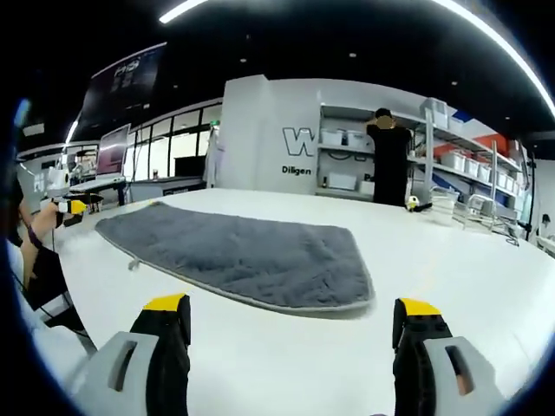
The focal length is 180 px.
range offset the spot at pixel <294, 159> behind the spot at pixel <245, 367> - 104.3 inches
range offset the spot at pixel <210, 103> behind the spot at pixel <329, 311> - 120.1 inches
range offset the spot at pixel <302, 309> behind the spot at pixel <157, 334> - 4.7 inches
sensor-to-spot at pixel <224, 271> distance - 9.2 inches
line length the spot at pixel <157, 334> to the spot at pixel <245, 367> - 3.2 inches
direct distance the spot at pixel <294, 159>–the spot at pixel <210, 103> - 97.4 inches
